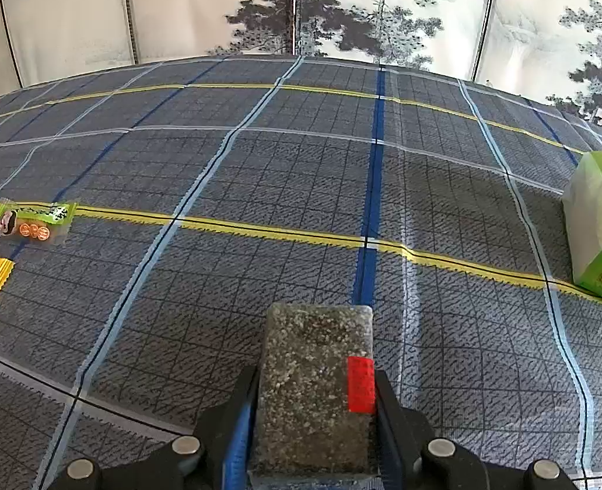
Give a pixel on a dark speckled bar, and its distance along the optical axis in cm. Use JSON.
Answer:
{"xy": [310, 388], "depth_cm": 9.6}

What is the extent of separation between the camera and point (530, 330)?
0.14 metres

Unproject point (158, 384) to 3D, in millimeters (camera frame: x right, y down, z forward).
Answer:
(-55, 52, 122)

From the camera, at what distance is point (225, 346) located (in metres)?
0.14

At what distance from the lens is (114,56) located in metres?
0.90

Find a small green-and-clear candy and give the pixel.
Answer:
(32, 216)

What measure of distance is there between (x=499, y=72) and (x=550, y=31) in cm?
21.0

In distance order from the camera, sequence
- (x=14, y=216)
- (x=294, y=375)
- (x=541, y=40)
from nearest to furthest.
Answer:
(x=294, y=375) → (x=14, y=216) → (x=541, y=40)

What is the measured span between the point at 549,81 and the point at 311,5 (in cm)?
68.2

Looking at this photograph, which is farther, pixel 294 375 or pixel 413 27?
pixel 413 27

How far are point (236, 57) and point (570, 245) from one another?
448mm

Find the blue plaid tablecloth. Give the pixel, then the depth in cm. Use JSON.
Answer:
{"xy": [436, 229], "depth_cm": 18.7}

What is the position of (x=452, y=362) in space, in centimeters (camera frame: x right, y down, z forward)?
(6.0, 4.5, 12.8)

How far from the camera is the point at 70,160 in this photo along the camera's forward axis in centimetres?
25.1

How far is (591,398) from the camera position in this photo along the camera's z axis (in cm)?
10.9

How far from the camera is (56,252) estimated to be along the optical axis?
17.3cm

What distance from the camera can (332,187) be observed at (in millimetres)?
212

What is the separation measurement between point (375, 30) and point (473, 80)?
0.31 m

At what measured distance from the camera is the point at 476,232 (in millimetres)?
187

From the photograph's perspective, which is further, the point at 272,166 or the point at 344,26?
the point at 344,26
